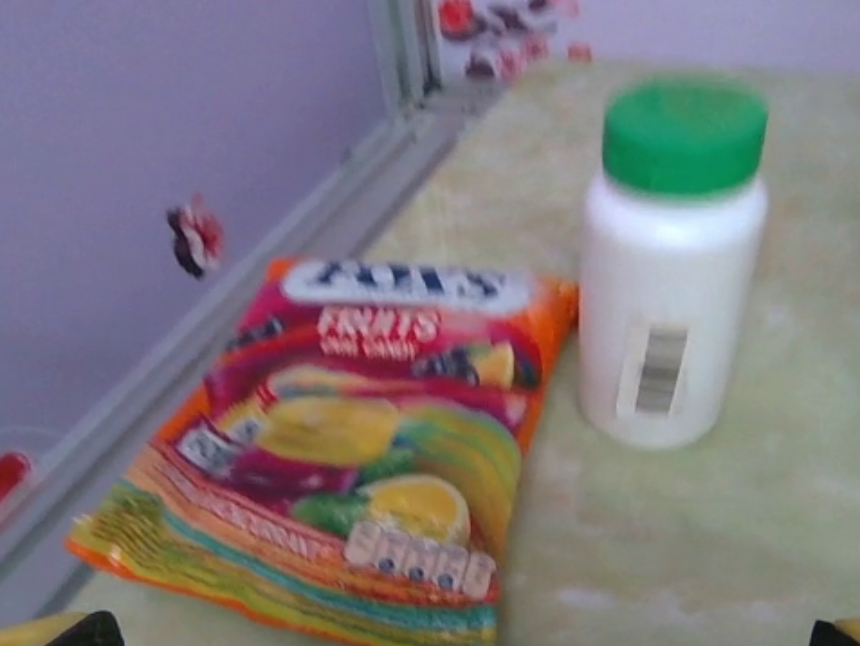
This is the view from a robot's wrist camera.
Input: Swinging the camera right or left would put the white bottle at pixel <677, 199> closer to the centre of view. Which is it?
a. left b. right
Output: b
Input: Which direction, as seen by the camera, would carry the fruit candy packet at pixel <327, 491> toward the white bottle at pixel <677, 199> rather than away from it: right or left?
a. right b. left
Output: a
Input: If this photo were rotated 180 degrees, which would then sit nearer the bottom edge, the fruit candy packet at pixel <327, 491> or the white bottle at pixel <677, 199>?
a. the white bottle b. the fruit candy packet
Output: a
